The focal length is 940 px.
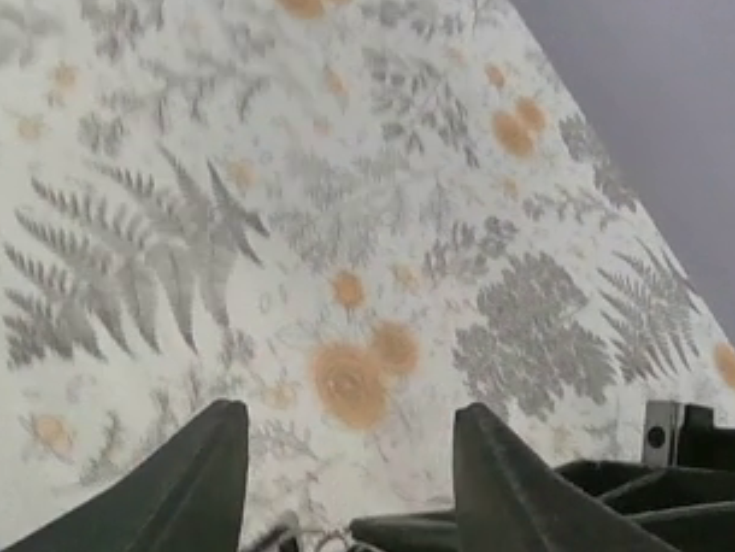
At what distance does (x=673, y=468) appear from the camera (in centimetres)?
22.2

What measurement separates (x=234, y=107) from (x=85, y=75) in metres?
0.084

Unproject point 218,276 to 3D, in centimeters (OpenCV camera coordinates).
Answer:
(-7.0, 0.0, 44.1)

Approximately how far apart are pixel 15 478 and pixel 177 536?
10.48 inches

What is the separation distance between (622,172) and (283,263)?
37.5 centimetres

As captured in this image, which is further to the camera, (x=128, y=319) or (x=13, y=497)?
(x=128, y=319)

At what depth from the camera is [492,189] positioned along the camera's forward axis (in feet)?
2.027

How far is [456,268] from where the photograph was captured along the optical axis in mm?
553

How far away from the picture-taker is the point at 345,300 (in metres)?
0.484

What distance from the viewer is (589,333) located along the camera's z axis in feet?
1.981

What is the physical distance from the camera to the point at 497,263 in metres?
0.580

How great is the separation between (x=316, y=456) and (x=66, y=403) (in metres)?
0.117

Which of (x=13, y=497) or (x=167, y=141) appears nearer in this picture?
(x=13, y=497)

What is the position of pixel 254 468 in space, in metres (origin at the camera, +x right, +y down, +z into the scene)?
(-0.049, 0.083, 0.400)

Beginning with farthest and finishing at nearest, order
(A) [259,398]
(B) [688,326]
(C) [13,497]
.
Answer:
(B) [688,326] > (A) [259,398] > (C) [13,497]

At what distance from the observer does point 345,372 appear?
1.507 feet

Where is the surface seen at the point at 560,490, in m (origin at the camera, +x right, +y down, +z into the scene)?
(0.022, 0.024, 0.105)

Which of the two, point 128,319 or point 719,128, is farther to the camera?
point 719,128

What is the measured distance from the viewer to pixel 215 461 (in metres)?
0.121

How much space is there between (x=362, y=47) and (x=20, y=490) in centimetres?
37.4

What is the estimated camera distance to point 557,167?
0.684 metres

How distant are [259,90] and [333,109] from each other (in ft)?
0.172

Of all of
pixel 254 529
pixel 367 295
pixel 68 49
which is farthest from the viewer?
pixel 367 295
